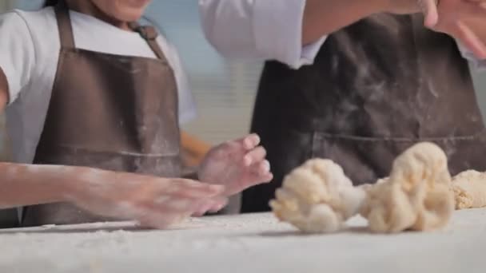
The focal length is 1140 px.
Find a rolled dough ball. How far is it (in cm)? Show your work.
Position in the image: (412, 192)
Edge pixels: (375, 231), (446, 157)
Span in pixels = sqrt((446 - 375)^2 + (231 - 157)^2) = 103 px
Physical span: about 8.2 cm
Distance from the camera = focal length * physical span / span in pixels = 1140 * 8.2 / 103 = 90.8 cm
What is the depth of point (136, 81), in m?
1.352
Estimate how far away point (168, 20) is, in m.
1.839
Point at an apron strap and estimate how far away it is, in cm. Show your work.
Position in the image: (149, 37)
Edge pixels: (135, 21), (165, 60)
Span in pixels = sqrt((165 - 135)^2 + (60 - 21)^2) = 49 px
Physical span: about 6.0 cm
Distance from the camera = focal length * physical span / span in pixels = 1140 * 6.0 / 49 = 139.6 cm
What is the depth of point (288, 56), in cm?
134.4
